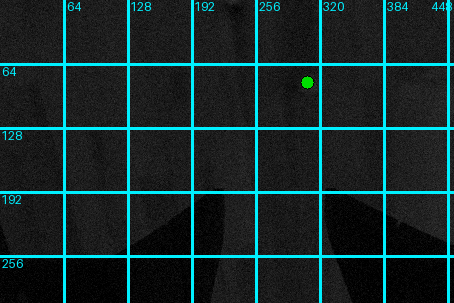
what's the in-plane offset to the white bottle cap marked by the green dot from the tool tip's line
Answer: 4.3 cm right, 2.8 cm up
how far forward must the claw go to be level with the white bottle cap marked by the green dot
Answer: 16.2 cm
